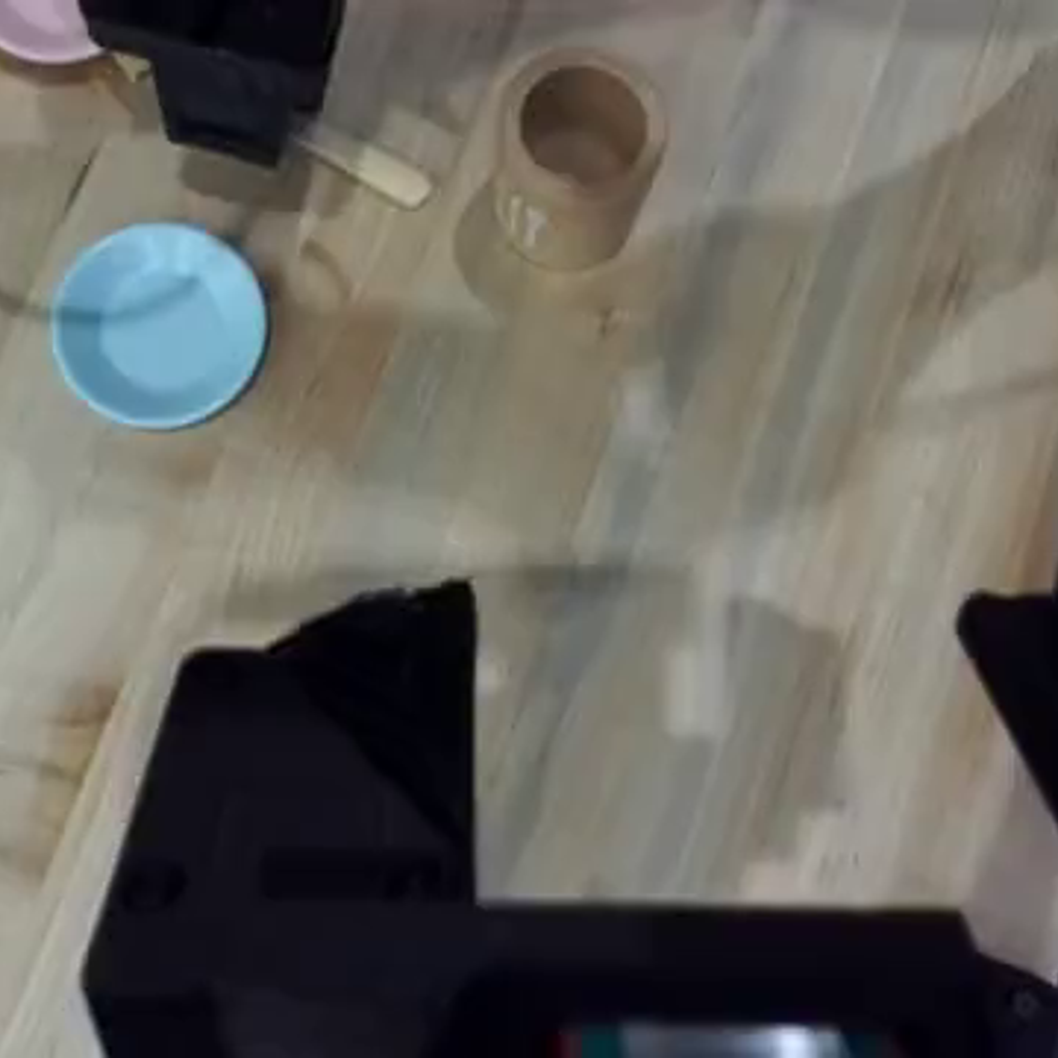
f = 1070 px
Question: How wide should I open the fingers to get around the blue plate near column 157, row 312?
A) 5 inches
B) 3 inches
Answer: B

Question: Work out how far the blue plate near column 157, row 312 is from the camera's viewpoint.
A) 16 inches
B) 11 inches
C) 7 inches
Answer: A

